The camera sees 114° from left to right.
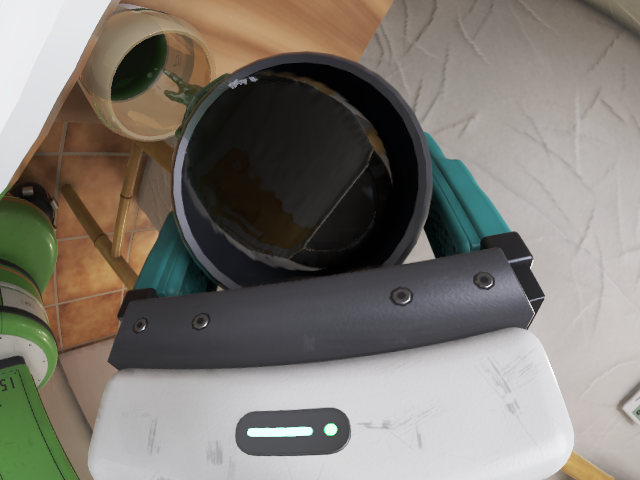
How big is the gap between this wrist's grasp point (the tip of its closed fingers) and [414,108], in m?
0.461

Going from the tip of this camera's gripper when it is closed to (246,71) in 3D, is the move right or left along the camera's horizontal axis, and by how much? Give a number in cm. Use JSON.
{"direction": "left", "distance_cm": 1.9}

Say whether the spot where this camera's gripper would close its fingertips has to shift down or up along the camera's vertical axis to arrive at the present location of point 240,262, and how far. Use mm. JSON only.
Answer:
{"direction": "down", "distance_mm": 40}

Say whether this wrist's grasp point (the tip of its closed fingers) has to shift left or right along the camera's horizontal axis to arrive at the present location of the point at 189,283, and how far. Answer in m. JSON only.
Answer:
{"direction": "left", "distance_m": 0.043}

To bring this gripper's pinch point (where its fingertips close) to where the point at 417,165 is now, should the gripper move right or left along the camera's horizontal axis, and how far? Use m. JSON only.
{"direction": "right", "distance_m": 0.030}

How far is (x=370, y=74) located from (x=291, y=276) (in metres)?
0.099

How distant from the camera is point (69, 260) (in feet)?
3.303

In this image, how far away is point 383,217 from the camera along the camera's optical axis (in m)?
0.181

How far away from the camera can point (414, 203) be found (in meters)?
0.090

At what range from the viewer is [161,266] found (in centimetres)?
9.8

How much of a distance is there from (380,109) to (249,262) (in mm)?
79

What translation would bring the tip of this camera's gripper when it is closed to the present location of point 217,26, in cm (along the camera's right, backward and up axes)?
(-5.9, -0.9, 9.9)

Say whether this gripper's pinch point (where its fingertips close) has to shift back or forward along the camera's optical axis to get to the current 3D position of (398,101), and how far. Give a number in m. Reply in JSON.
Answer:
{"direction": "back", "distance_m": 0.068}

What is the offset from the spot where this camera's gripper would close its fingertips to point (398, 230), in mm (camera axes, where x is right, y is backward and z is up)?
(38, 10, -27)

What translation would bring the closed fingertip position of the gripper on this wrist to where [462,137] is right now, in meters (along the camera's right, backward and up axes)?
(0.243, -0.338, 0.141)

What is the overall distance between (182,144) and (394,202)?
119 millimetres

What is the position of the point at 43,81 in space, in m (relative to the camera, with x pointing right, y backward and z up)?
(-0.043, -0.033, 0.025)

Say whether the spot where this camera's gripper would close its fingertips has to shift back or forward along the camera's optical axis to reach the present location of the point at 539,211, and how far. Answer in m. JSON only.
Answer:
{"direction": "forward", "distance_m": 0.282}

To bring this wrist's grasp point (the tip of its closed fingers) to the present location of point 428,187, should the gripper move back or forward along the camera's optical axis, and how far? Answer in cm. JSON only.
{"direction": "back", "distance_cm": 6.7}

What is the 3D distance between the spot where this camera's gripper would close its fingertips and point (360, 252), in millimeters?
56
